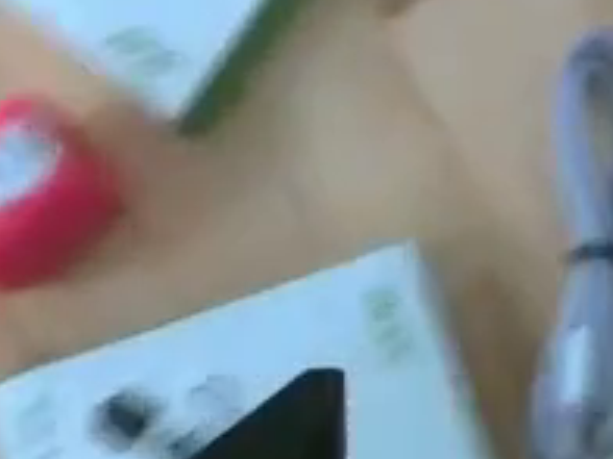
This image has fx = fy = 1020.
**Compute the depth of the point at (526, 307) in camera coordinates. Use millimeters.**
246 millimeters.

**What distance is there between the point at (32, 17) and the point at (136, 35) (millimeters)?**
30 millimeters.

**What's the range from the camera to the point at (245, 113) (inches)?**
10.7 inches.

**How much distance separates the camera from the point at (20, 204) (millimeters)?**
247 millimeters.

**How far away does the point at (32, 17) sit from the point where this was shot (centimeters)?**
27.4 centimeters.

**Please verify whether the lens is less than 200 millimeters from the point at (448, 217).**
No.

